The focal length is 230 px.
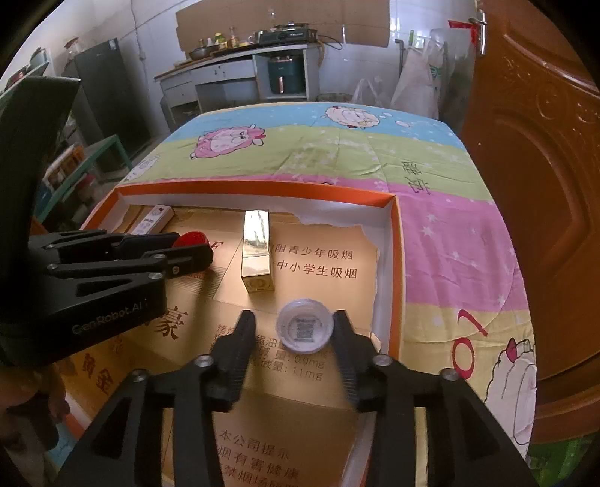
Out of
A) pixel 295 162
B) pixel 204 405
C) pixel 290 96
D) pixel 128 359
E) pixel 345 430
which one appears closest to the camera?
pixel 204 405

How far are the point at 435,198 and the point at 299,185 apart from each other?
0.456 feet

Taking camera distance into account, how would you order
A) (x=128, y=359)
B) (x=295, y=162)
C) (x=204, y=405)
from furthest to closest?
(x=295, y=162), (x=128, y=359), (x=204, y=405)

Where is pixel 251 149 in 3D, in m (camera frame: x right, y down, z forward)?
(-0.058, -0.139, 0.273)

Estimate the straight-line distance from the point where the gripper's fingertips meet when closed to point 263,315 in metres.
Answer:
0.02

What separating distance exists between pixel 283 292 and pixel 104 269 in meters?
0.10

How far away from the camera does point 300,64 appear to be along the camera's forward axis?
1104 mm

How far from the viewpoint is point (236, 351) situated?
0.278 feet

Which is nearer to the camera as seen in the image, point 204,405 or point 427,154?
point 204,405

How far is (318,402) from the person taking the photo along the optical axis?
0.10 metres

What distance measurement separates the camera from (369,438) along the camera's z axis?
0.08 m

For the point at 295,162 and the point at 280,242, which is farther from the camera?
the point at 295,162

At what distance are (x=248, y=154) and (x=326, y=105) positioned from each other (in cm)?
21.4

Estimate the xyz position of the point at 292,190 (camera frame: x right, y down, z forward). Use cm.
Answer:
(-0.3, -4.9, 16.8)

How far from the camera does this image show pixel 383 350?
4.28 inches

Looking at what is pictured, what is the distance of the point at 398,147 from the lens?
254mm

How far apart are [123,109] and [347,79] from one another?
2253mm

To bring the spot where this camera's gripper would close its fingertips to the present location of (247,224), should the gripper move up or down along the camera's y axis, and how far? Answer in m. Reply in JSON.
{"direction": "up", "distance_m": 0.059}

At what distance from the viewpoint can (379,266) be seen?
0.473 ft

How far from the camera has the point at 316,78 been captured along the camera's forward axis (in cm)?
129.6

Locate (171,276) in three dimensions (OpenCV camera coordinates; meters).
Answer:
(-0.072, 0.012, 0.121)

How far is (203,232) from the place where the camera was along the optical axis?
0.609 feet

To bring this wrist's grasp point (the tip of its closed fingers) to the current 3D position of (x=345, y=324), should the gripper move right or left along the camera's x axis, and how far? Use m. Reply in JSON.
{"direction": "right", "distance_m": 0.023}

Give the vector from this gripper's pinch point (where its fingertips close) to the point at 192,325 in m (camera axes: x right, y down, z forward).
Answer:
(-0.067, 0.008, 0.005)

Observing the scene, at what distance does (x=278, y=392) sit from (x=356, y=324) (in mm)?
58

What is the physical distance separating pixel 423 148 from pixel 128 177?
1.470 feet
